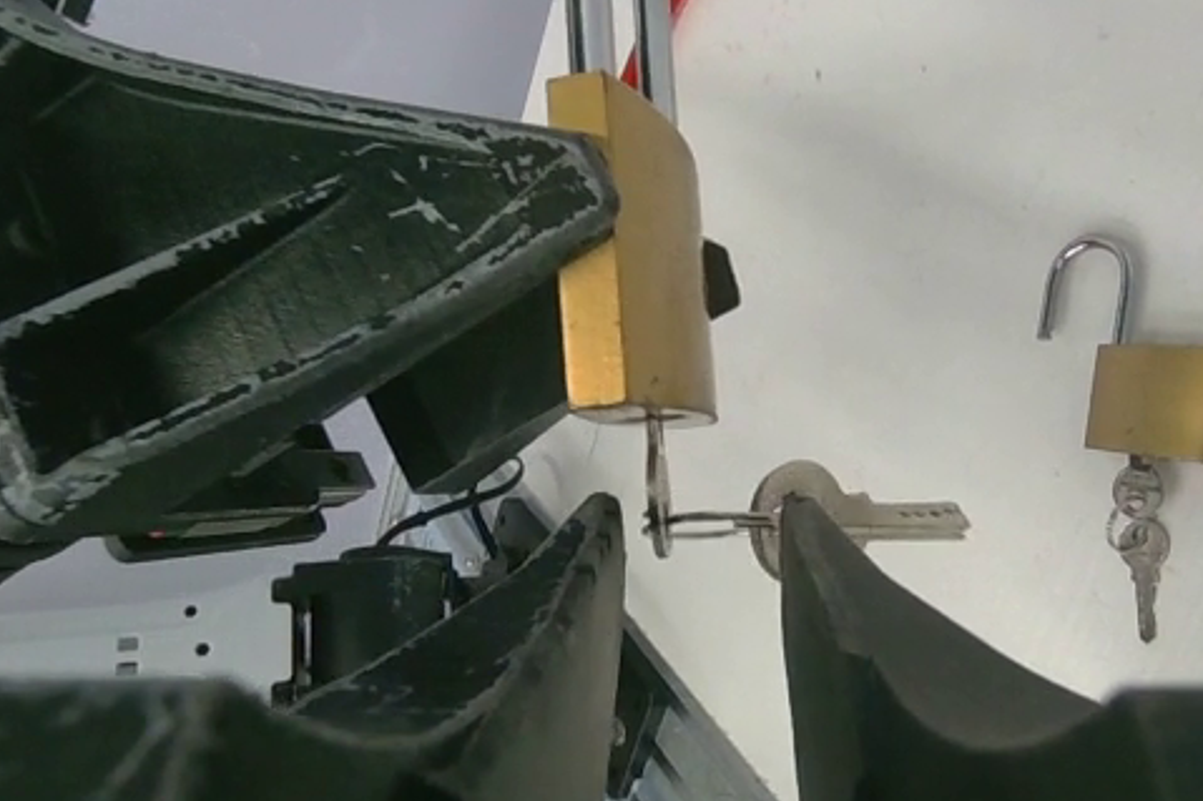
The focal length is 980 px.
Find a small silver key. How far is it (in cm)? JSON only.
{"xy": [1146, 543], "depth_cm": 27.6}
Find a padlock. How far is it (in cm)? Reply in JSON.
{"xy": [1156, 405], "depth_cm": 26.6}
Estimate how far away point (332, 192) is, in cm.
12.8
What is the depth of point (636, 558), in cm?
49.0
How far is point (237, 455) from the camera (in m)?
0.128
